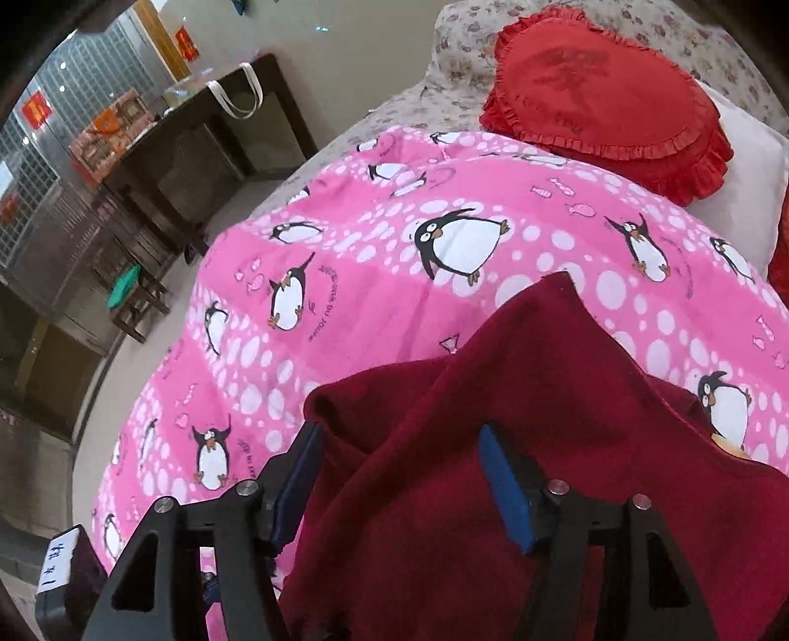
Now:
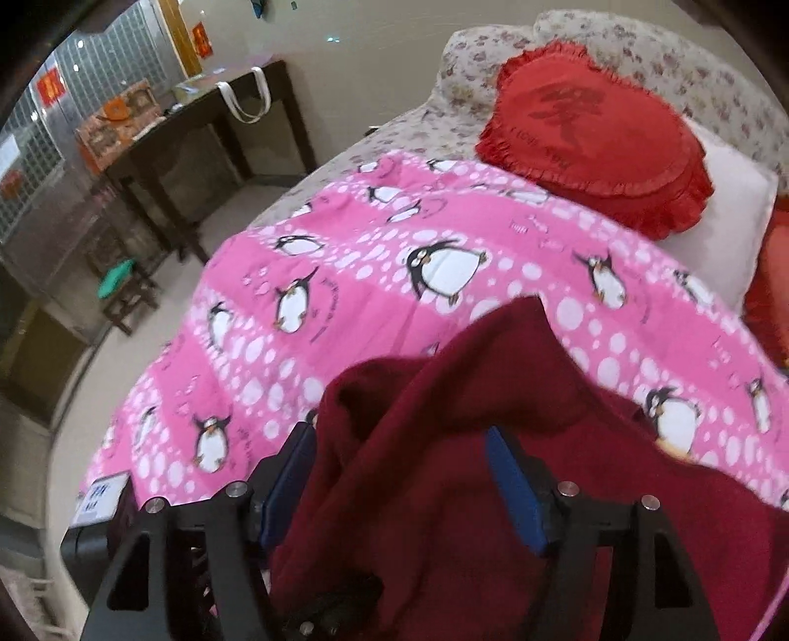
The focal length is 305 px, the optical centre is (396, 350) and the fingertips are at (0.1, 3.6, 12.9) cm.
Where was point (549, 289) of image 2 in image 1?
[585, 261]
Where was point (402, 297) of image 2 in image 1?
[412, 279]
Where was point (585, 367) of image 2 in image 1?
[633, 353]
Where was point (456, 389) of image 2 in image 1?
[484, 392]
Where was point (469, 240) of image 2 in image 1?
[486, 208]
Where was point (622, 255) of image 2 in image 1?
[656, 221]
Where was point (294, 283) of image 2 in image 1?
[288, 273]
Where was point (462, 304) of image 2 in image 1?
[484, 283]
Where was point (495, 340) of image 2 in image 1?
[530, 327]
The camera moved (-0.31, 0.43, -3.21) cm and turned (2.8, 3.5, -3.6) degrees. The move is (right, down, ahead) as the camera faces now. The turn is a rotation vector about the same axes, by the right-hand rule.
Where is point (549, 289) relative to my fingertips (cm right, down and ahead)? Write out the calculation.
In image 1: (585, 261)
Lens distortion: too large to triangulate
Depth by eye ~ 17.4 cm
Right of the camera ~ 9.7 cm
Down from the camera ~ -3.9 cm
Offset = (right, down, depth) - fingertips = (9.7, -3.9, 17.4) - (0.1, 3.6, 12.9) = (9.6, -7.5, 4.5) cm
Between the fingers? no
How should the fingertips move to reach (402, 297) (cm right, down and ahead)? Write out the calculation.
In image 1: (412, 279)
Lens distortion: small
With the camera's turn undone = (412, 279) rotated by (-2.8, -3.5, 3.6) degrees = (397, 295)
Parallax in x = 397 - 402 = -5 px, too small to triangulate
Depth by eye ~ 19.6 cm
Right of the camera = (x - centre x) * depth / focal length = (402 - 396) * 19.6 / 305 = 0.4 cm
Down from the camera = (y - centre y) * depth / focal length = (297 - 350) * 19.6 / 305 = -3.4 cm
Offset = (right, down, depth) - fingertips = (0.4, -3.4, 19.6) - (0.1, 3.6, 12.9) = (0.3, -7.0, 6.7) cm
Between the fingers? no
